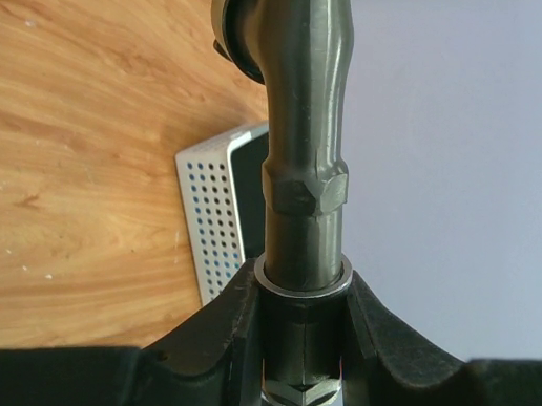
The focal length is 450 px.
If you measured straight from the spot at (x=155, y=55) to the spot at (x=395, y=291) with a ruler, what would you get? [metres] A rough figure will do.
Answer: 0.58 m
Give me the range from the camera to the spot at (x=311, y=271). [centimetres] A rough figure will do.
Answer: 11 cm
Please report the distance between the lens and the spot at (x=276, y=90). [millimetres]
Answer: 96 mm
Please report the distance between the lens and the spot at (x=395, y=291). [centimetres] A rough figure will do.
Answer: 84 cm
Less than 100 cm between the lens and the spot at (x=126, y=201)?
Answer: yes
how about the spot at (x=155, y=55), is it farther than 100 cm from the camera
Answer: no
